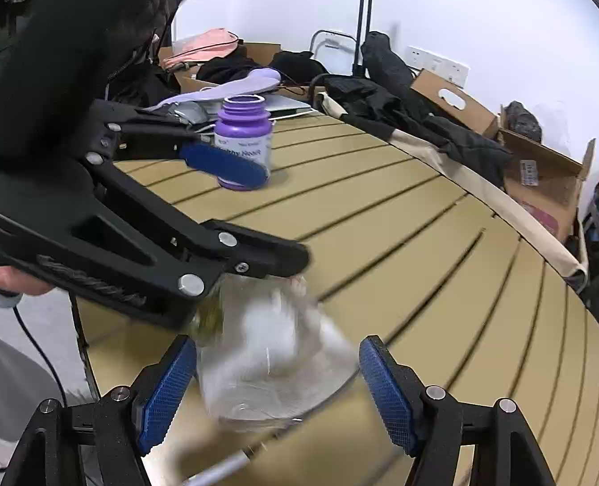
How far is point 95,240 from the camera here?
0.204 feet

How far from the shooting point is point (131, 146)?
118 millimetres

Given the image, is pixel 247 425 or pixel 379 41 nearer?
pixel 247 425

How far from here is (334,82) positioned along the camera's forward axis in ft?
2.142

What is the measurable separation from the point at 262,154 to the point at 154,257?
223 mm

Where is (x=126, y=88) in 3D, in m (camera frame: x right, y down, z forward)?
(-0.623, -0.598, 0.756)

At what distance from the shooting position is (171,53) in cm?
121.9

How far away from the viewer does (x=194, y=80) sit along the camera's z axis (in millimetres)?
809

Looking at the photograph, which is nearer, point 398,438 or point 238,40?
point 398,438

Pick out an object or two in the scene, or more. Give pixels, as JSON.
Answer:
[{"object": "clear glass jar", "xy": [273, 355]}]

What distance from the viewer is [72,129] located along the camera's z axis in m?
0.073

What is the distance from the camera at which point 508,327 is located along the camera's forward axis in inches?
7.81

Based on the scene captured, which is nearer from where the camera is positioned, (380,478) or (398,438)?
(398,438)

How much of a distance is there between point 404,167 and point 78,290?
1.446 feet

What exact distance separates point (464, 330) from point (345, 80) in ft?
2.296

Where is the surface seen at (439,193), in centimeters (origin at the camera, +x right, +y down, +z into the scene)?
(20.6, -7.5, 36.3)

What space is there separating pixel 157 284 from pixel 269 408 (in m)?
0.109

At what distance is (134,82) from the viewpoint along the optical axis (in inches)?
30.21
